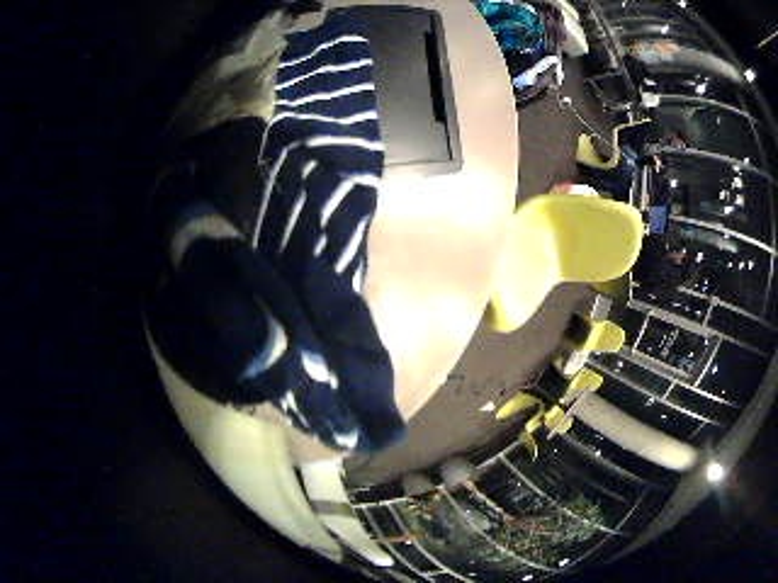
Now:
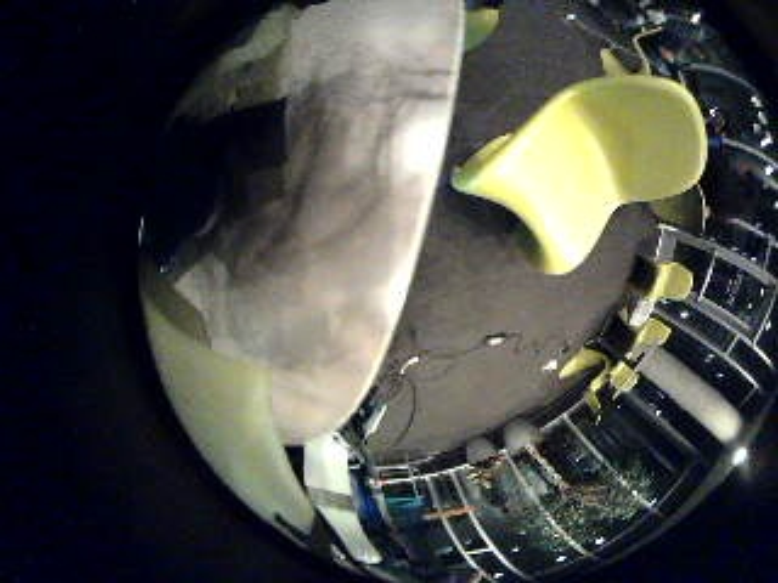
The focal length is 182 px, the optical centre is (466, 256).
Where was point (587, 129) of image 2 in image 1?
[546, 227]
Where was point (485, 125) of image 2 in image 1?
hidden
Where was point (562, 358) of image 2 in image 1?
[500, 400]
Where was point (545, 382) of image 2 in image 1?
[483, 422]
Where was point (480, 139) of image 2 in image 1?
hidden
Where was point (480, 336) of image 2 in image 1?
hidden
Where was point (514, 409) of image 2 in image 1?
[452, 446]
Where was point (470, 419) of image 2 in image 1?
[408, 454]
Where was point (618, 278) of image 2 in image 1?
[555, 331]
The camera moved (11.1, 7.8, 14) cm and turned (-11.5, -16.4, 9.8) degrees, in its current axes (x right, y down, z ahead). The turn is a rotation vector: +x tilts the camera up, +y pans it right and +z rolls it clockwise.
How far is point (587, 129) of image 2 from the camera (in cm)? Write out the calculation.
Same point in image 1: (546, 227)
Lens distortion: too large to triangulate
Depth ≈ 44.7 cm
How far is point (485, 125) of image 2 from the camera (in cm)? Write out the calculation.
Same point in image 1: hidden, so can't triangulate
Depth ≈ 76.0 cm
